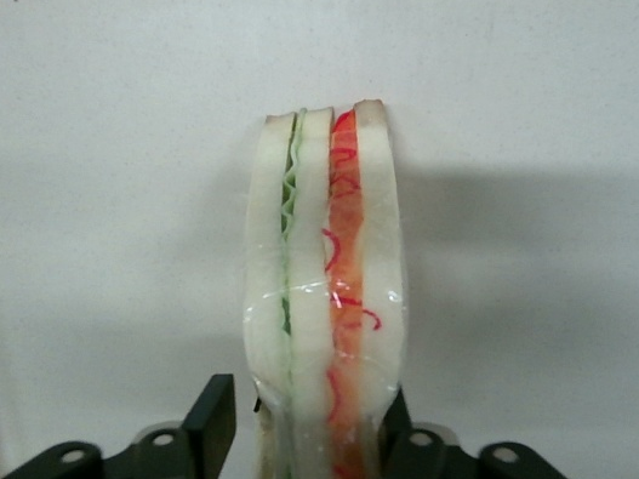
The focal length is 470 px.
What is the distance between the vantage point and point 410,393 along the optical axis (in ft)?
0.709

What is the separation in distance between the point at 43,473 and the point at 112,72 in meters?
0.145

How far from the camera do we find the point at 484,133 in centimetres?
18.1

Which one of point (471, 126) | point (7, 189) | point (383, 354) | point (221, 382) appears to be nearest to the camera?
point (383, 354)

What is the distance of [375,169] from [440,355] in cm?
10.1

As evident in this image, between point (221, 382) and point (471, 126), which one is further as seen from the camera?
point (471, 126)

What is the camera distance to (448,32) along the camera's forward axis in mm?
173

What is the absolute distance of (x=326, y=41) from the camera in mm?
178

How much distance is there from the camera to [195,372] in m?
0.224

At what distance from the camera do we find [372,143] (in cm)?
16.2

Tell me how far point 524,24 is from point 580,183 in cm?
6.5

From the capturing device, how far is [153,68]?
18.6cm

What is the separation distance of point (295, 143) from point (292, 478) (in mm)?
105

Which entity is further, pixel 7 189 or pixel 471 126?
pixel 7 189

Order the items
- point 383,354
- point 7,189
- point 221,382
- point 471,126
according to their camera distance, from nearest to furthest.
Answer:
point 383,354 < point 221,382 < point 471,126 < point 7,189

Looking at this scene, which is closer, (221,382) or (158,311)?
(221,382)

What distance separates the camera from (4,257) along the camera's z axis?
0.706 feet

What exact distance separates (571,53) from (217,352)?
0.631ft

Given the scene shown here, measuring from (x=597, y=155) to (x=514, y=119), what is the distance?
3.6 centimetres

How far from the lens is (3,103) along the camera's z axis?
19.5 centimetres

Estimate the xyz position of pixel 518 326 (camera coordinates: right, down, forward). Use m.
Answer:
(0.088, 0.038, 0.202)

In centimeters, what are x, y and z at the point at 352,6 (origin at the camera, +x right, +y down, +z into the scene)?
(1.2, -8.6, 17.3)

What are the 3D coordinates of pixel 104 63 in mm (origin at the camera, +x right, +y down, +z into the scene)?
(-83, -68, 187)
